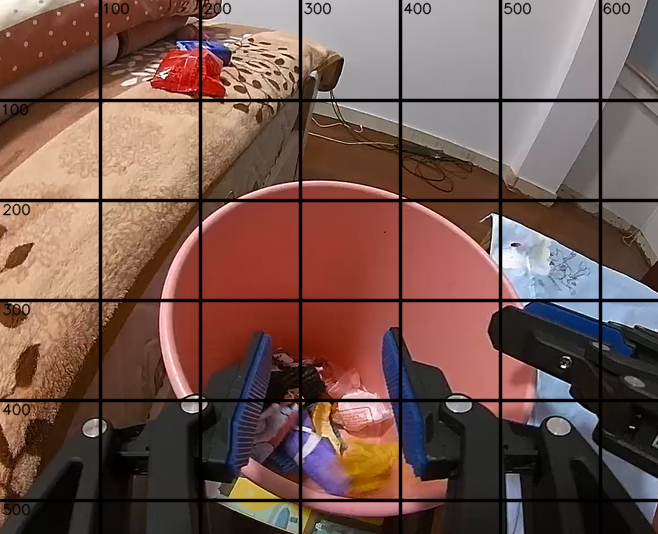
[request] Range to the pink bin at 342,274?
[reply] 30.1 centimetres
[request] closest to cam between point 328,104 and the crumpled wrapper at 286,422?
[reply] the crumpled wrapper at 286,422
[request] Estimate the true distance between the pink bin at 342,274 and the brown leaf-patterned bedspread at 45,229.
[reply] 24.5 centimetres
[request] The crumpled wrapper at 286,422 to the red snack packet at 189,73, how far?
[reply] 40.1 centimetres
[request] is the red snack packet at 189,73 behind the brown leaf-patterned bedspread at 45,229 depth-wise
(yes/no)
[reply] yes
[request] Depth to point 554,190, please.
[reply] 151.4 centimetres
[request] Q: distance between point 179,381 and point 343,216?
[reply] 17.8 centimetres
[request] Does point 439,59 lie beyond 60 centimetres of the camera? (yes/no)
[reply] yes
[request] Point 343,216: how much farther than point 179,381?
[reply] 13.7 centimetres
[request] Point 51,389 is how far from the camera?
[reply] 13.5 centimetres
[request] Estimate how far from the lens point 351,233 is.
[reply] 27.6 centimetres
